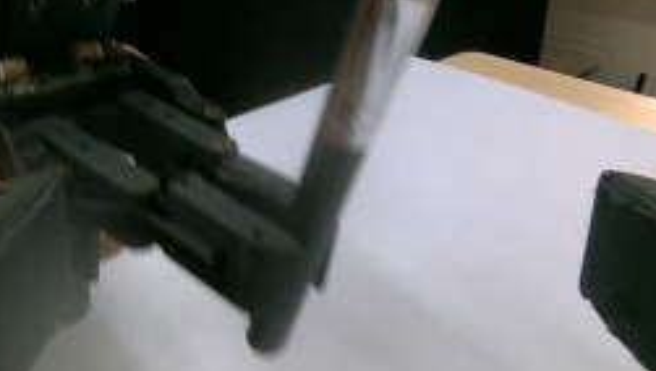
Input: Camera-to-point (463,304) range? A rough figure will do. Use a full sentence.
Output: The distance between the lens and point (463,304) is 318 mm.
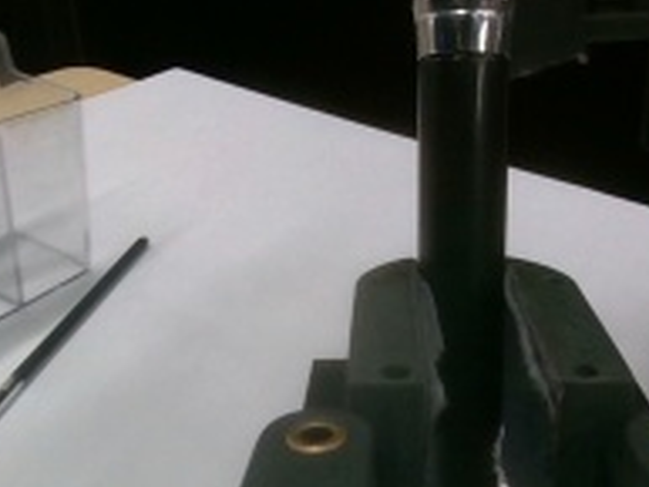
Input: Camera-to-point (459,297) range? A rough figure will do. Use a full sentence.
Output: The distance between the lens and point (459,297) is 85 mm.
